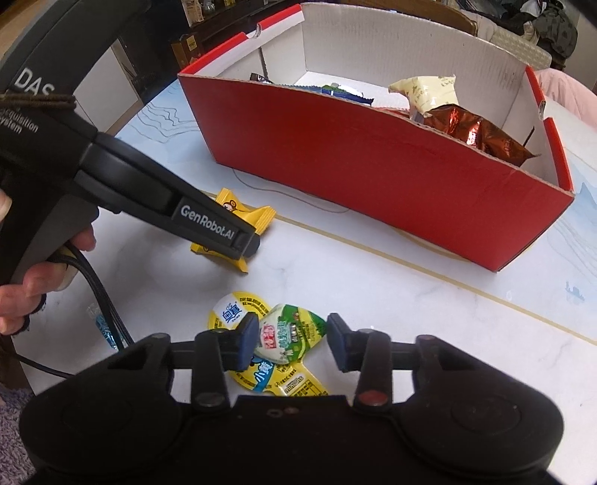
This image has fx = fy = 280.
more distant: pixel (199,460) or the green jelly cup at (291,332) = the green jelly cup at (291,332)
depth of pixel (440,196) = 15 cm
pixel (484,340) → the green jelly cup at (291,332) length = 14 cm
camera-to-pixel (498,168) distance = 11 cm
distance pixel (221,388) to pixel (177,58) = 248 cm
